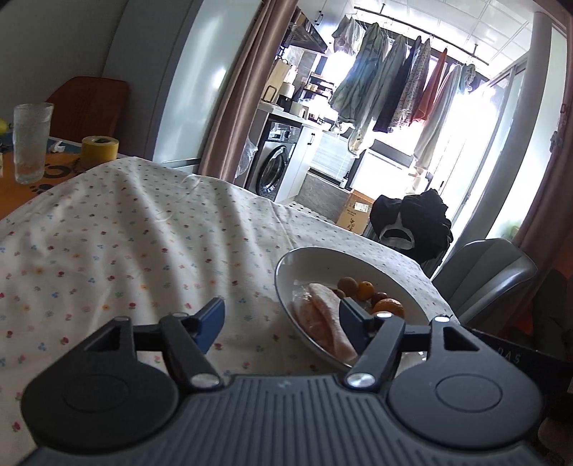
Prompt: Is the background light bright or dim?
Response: Bright

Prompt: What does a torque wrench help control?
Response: A torque wrench helps control how tightly a bolt or nut is turned.

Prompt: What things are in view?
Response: Bowl, tablecloth, washing machine, hanging clothes, chairs, tape roll, glass

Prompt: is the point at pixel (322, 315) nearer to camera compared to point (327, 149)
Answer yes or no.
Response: Yes

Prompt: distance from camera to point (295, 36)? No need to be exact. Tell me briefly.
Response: The image puts point (295, 36) at a depth of 1.6 m.

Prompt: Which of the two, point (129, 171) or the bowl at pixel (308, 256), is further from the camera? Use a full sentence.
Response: In this photo, of point (129, 171) and the bowl at pixel (308, 256), the more distant one is point (129, 171).

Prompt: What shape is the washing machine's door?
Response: The washing machine's door is round.

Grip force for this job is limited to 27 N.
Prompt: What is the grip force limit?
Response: The grip force limit is 27 N.

